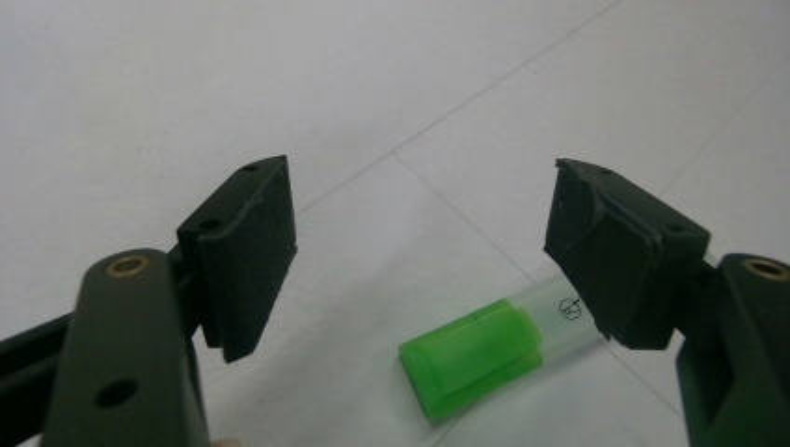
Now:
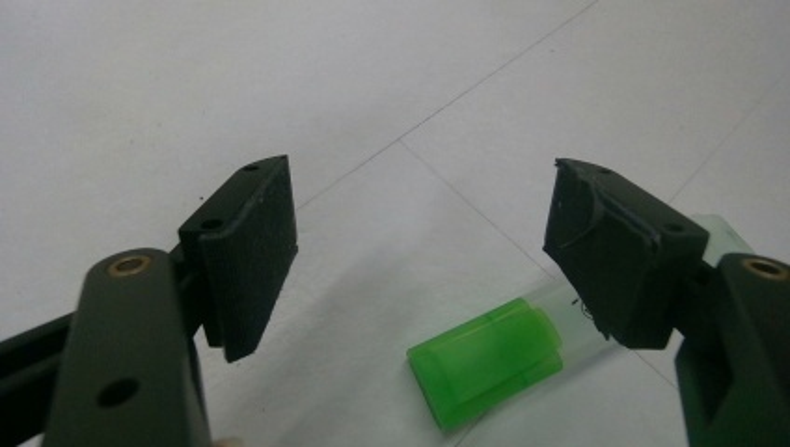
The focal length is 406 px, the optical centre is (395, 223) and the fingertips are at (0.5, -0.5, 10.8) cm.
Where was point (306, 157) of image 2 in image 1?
[305, 166]
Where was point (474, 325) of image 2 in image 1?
[461, 323]
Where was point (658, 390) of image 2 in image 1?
[630, 386]
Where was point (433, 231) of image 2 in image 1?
[423, 238]
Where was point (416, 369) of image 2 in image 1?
[406, 363]
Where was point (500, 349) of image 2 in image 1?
[484, 345]
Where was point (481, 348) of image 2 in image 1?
[467, 344]
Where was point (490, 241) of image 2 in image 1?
[477, 247]
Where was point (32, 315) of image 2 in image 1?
[40, 311]
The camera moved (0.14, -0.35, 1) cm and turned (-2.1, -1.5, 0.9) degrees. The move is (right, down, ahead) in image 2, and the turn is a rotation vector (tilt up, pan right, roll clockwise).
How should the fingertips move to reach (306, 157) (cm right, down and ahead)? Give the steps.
Match in image 1: (305, 166)
Lens distortion: small
Corrected for the turn = (305, 166) rotated by (2.1, 1.5, -0.9) degrees = (315, 152)
Parallax in x = 315 - 306 = 9 px, too small to triangulate
Depth: about 16.4 cm
Right of the camera = (x - centre x) * depth / focal length = (306 - 395) * 16.4 / 406 = -3.6 cm
Down from the camera = (y - centre y) * depth / focal length = (157 - 223) * 16.4 / 406 = -2.7 cm
From the fingertips = (right, down, depth) - fingertips = (-3.6, -2.7, 16.4) - (0.5, -0.5, 10.8) = (-4.1, -2.2, 5.6) cm
Would the fingertips close on that exact spot? no
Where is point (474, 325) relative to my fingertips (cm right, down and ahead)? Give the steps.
Match in image 1: (461, 323)
Lens distortion: small
Corrected for the turn = (461, 323) rotated by (2.1, 1.5, -0.9) degrees = (473, 307)
Parallax in y = 307 - 325 = -18 px
Pixels from centre = 307 - 223 = 84 px
Depth = (focal length * move down - pixels from centre * move ahead) / parallax = (406 * (-0.35) - 84 * 1) / (-18) = (-142.1 - 84) / (-18) = -226.1 / (-18) = 12.6 cm
Right of the camera = (x - centre x) * depth / focal length = (474 - 395) * 12.6 / 406 = 2.5 cm
Down from the camera = (y - centre y) * depth / focal length = (325 - 223) * 12.6 / 406 = 3.2 cm
From the fingertips = (right, down, depth) - fingertips = (2.5, 3.2, 12.6) - (0.5, -0.5, 10.8) = (2.0, 3.7, 1.8) cm
Would the fingertips close on that exact spot? no
